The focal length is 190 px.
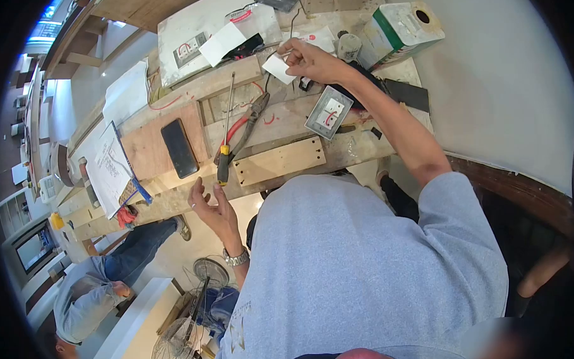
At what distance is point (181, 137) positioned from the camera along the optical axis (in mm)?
488

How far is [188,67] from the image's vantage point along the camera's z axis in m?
0.469

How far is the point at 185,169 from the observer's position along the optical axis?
504 mm

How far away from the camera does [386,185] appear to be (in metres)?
1.436

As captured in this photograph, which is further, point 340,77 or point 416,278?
point 340,77

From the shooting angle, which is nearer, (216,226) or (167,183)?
(216,226)

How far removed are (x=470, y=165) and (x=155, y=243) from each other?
6.293ft

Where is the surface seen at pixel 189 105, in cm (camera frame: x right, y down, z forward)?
(-27.2, -20.5, 46.0)

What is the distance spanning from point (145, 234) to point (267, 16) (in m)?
1.687

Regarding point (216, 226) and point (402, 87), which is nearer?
point (216, 226)

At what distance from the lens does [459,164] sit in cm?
41.9

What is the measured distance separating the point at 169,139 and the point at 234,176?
0.765 feet

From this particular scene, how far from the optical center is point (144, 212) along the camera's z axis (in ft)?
2.155

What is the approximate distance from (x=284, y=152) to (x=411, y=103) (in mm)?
407

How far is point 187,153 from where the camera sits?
49.5cm

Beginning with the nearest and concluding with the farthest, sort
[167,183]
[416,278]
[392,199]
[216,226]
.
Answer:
1. [416,278]
2. [216,226]
3. [167,183]
4. [392,199]

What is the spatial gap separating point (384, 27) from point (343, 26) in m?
0.241

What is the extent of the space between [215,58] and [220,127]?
197 mm

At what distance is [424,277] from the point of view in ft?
0.495

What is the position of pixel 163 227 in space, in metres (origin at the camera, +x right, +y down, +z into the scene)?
(-1.082, 0.416, 1.409)

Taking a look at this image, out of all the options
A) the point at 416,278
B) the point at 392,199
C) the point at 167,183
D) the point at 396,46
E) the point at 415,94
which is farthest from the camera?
the point at 392,199

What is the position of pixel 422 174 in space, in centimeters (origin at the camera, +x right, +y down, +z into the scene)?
(26.1, -1.1, 30.9)

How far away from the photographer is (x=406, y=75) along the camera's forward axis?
466 mm
